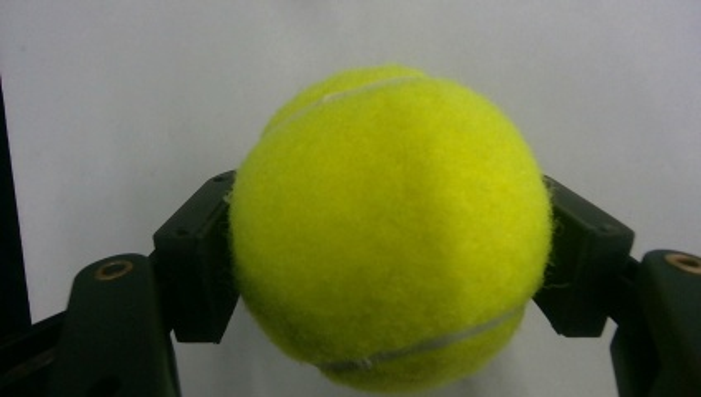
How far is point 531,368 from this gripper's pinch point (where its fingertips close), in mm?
68

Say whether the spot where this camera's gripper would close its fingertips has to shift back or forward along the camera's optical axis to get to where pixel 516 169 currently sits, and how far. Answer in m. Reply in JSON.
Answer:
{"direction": "back", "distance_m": 0.044}

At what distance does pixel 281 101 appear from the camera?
0.445ft

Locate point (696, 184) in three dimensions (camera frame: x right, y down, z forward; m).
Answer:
(0.118, -0.005, 0.122)

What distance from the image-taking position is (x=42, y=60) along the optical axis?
14.5cm

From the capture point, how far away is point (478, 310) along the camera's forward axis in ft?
0.200

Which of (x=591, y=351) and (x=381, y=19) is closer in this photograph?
(x=591, y=351)

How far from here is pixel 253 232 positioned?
67 millimetres

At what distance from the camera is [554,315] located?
8.2cm

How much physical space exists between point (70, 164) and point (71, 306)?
0.101 m

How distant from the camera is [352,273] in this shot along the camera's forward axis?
0.197 ft

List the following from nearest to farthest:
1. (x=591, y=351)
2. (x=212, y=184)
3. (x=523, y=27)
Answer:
(x=212, y=184), (x=591, y=351), (x=523, y=27)

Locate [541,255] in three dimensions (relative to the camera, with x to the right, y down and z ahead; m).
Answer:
(0.037, 0.011, 0.069)

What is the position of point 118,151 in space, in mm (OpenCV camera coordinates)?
(-88, -18, 135)

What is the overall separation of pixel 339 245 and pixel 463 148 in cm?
2.8

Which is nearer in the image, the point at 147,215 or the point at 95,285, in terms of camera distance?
the point at 95,285

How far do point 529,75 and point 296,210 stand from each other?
11.4cm

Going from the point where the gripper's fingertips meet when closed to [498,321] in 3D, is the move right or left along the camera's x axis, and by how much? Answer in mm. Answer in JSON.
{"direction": "right", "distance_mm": 18}

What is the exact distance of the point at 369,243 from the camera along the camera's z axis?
0.197ft

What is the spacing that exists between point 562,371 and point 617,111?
0.092 m

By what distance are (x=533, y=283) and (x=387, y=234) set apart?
0.102ft

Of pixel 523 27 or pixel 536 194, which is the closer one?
pixel 536 194

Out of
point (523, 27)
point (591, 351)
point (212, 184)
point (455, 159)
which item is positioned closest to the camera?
point (455, 159)

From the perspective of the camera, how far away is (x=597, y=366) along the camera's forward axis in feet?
0.369

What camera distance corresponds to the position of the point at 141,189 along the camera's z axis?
132mm

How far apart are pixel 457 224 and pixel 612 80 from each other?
116 mm

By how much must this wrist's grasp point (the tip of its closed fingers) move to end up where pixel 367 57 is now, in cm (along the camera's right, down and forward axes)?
(-0.2, -6.1, 2.5)
